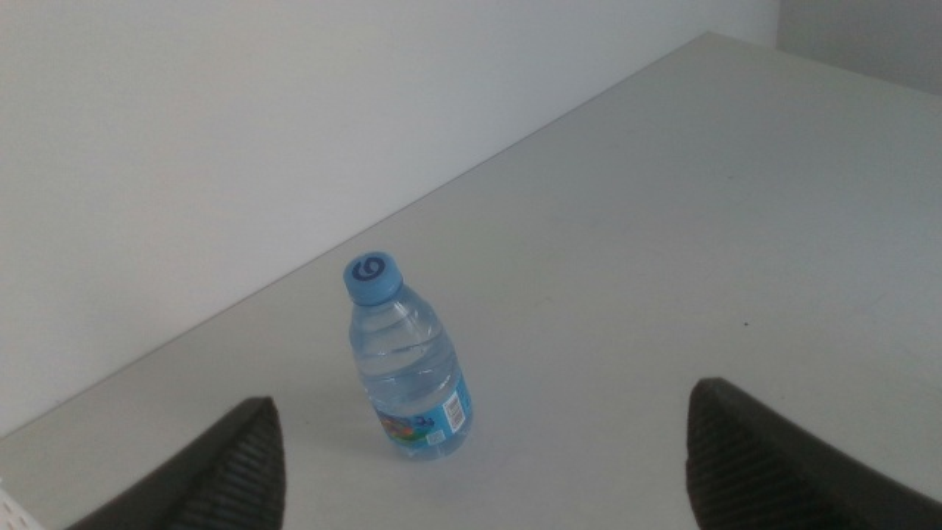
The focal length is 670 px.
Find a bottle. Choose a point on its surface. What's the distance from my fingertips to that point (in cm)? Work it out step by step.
Where the fingertips would meet: at (493, 438), depth ≈ 11.9 cm
Bottle: at (412, 368), depth ≈ 41.6 cm
Forward = object depth − fingertip depth = 41.6 − 11.9 = 29.7 cm
Right of the fingertips ≈ -4.0 cm
Down from the fingertips ≈ 3.4 cm
Distance = √(forward² + right² + down²) = √(29.7² + (-4.0)² + 3.4²) = 30.2 cm
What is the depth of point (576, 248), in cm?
62.7
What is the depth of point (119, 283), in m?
0.570
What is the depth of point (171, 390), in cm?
59.4
